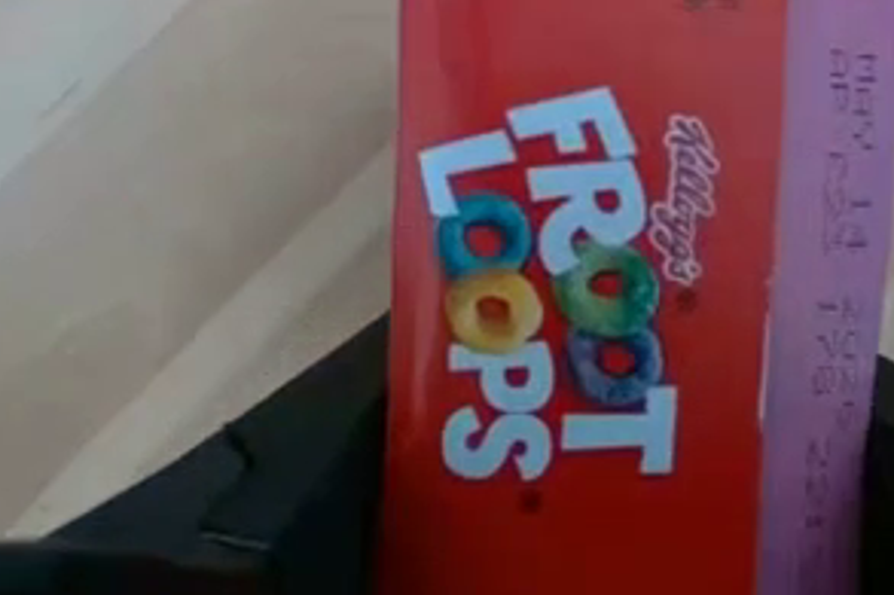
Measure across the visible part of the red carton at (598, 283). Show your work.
Real size ≈ 3.8 cm
Opposite edges: (396, 265), (879, 308)
Size in the image = √((879 - 396)² + (308 - 265)²) = 485 px
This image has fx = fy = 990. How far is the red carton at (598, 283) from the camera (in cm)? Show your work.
Distance from the camera = focal length × real size / size in the image = 990 × 3.8 / 485 = 7.8 cm
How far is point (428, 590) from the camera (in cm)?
7.4
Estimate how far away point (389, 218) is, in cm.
19.6
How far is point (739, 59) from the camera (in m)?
0.075
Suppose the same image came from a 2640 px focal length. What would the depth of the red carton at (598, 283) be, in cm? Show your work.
Distance from the camera = focal length × real size / size in the image = 2640 × 3.8 / 485 = 20.7 cm
